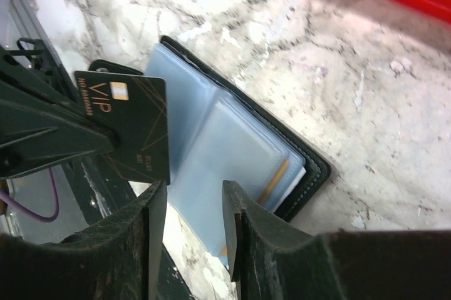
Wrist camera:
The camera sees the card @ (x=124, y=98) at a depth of 158 mm.
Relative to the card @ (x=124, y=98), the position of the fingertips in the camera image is lower.
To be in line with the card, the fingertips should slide 41 mm to the left.
